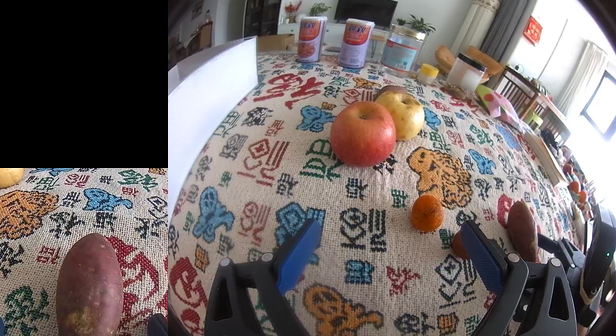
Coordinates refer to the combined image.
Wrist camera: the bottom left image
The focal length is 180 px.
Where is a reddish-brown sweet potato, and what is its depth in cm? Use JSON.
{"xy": [89, 304], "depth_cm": 8.6}
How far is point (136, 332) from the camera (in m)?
0.108
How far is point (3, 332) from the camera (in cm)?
10.9
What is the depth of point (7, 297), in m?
0.125
